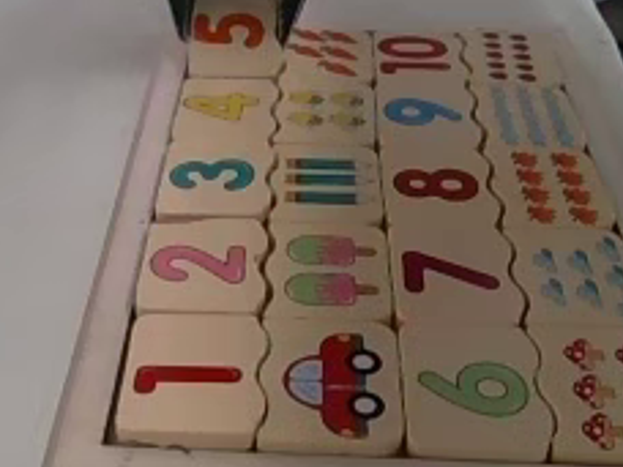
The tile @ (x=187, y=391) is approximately 2.7 cm in width.
